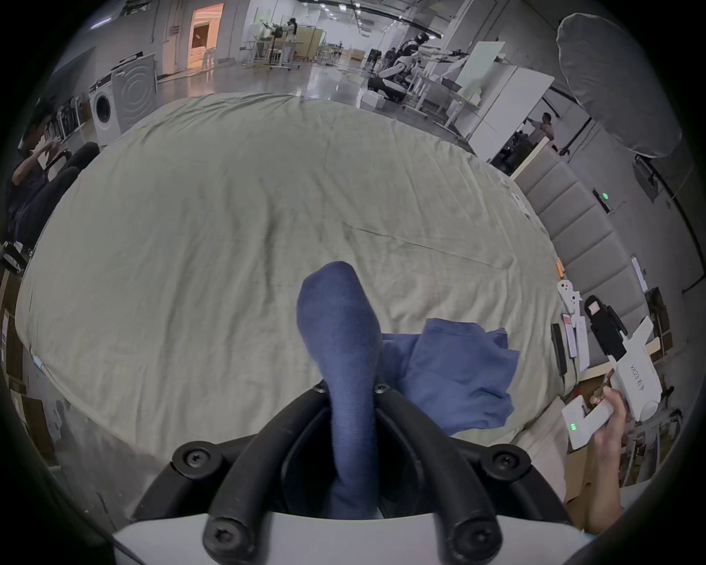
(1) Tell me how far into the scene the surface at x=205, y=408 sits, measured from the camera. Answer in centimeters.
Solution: Roughly 17.1cm.
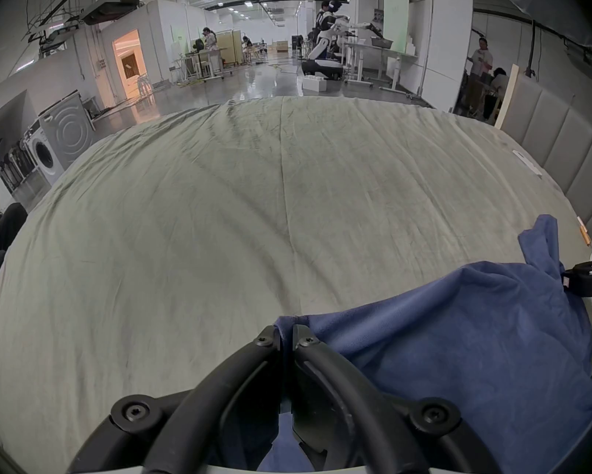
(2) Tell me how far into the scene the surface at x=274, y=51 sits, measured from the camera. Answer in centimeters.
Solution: Roughly 474.8cm.
